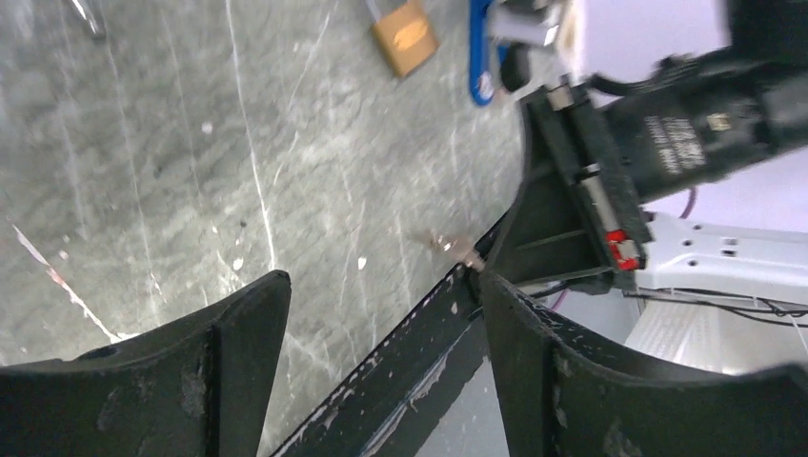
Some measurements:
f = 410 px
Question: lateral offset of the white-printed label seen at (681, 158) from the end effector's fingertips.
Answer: 0.134 m to the right, more or less.

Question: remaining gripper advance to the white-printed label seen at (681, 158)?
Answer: The white-printed label seen at (681, 158) is 0.065 m ahead.

